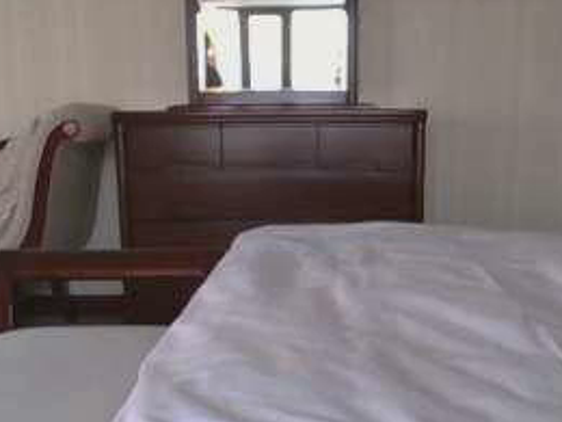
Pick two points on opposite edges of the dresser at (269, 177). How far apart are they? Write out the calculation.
Physical size ~ 113.4 cm
Edges: (119, 177), (422, 177)
Size in the image = 422 - 119 = 303 px
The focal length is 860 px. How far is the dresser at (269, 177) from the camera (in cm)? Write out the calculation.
Depth = focal length * physical size / size in the image = 860 * 113.4 / 303 = 321.9 cm
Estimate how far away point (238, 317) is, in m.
1.05
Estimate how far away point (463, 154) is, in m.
3.65
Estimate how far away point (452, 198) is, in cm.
369.1
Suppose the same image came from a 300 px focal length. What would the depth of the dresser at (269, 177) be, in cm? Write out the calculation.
Depth = focal length * physical size / size in the image = 300 * 113.4 / 303 = 112.3 cm
